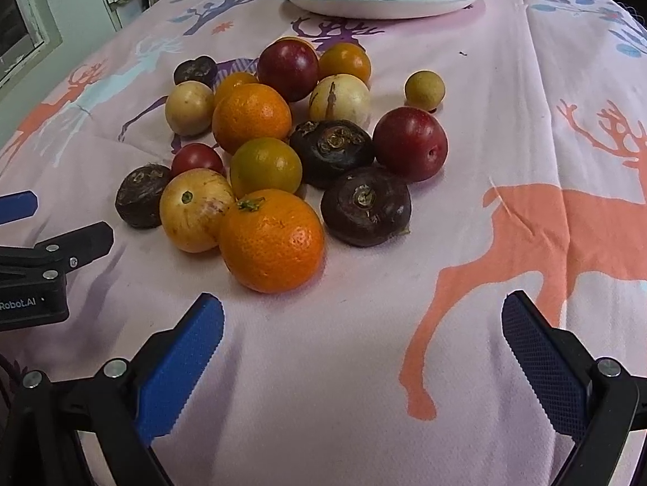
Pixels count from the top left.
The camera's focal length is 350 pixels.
grip width for the large orange seen at [270, 234] - 44 mm
